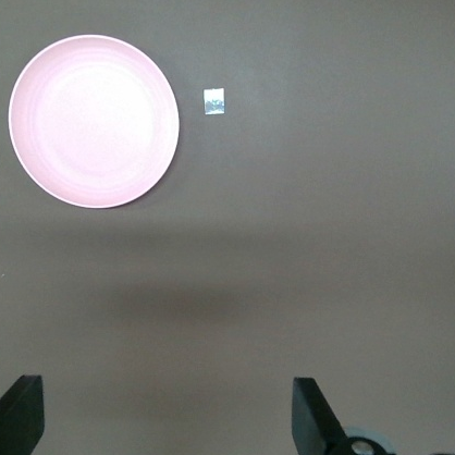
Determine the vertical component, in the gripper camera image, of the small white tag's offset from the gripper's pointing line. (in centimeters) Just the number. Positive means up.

19.0

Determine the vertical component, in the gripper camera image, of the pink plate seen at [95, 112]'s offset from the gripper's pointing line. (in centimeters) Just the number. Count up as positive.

16.9

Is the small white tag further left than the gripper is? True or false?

false

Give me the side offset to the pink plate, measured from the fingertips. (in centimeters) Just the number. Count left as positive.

11.2

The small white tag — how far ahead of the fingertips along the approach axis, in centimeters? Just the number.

36.8

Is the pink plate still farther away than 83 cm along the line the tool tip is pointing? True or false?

false

